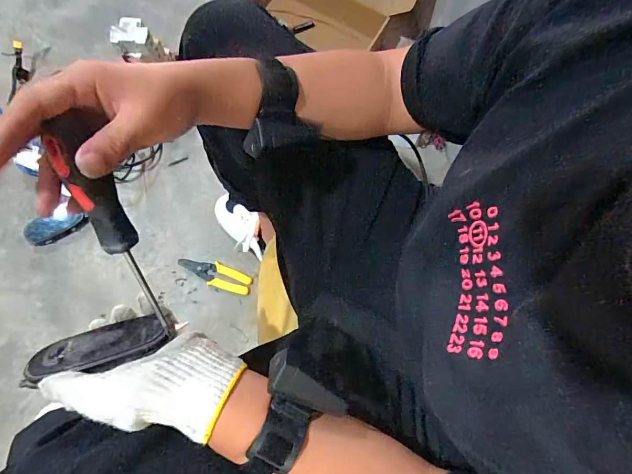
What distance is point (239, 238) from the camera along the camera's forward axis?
78.8cm

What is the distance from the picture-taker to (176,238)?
32.46 inches

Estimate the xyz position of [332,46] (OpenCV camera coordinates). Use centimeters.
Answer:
(4.9, -57.4, 109.4)

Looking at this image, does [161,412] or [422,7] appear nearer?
[161,412]

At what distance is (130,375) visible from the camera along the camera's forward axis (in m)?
0.282

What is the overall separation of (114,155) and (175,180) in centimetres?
62.9

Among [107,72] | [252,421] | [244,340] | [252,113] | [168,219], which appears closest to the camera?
[107,72]

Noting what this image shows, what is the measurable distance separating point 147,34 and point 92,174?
745 mm

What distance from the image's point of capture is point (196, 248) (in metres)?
0.822

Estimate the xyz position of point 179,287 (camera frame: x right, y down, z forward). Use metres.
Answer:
(-0.300, 0.110, 0.799)

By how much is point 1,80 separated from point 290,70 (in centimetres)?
99.5

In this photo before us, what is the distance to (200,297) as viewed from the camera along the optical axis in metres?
0.796

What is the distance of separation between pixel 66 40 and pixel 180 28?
0.970 ft

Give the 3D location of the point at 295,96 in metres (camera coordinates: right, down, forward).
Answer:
(-0.020, -0.135, 0.349)

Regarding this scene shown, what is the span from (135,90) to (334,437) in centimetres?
31.7

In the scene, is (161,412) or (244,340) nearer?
(161,412)

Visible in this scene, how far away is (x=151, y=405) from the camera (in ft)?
0.906

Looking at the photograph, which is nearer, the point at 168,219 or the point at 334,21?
the point at 168,219

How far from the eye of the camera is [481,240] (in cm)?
27.1

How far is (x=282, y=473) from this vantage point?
289 millimetres

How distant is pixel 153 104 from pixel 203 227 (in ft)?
1.925

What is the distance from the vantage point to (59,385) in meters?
0.294

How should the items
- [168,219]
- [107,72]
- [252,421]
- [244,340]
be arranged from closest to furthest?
[107,72] < [252,421] < [244,340] < [168,219]
